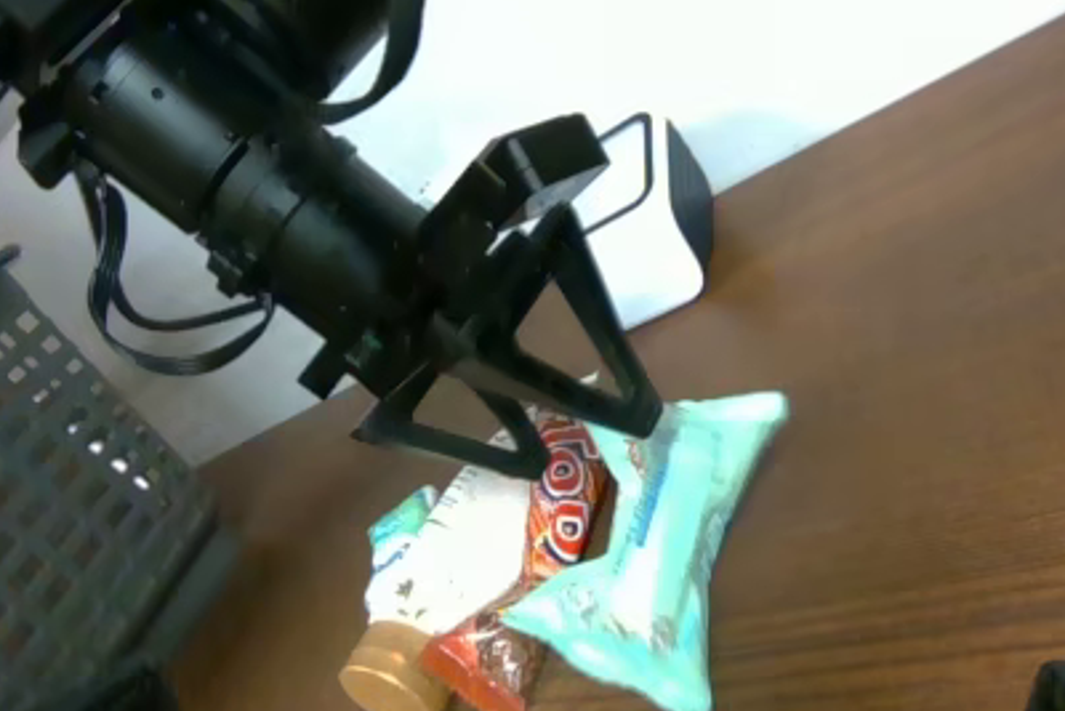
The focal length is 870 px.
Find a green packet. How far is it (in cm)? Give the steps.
Pixel: (619, 613)
Endpoints: (602, 681), (674, 403)
Span in pixels = √((674 - 602)² + (681 - 403)²) = 287 px
Actual span ≈ 11.1 cm
Depth = focal length × actual span / span in pixels = 870 × 11.1 / 287 = 33.6 cm
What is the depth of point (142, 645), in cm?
64.0
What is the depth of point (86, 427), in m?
0.64
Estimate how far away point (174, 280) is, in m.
0.84
